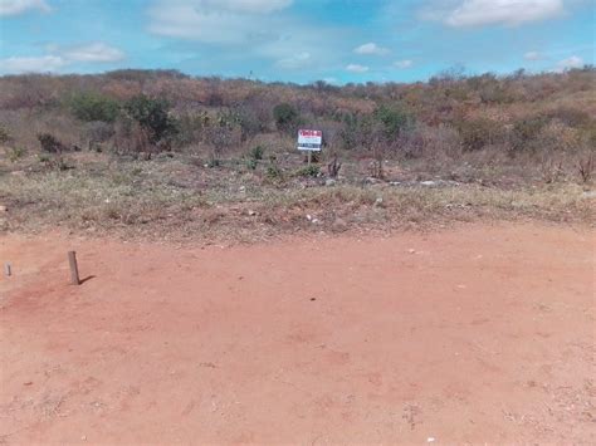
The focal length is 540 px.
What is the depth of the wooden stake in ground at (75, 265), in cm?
458.2
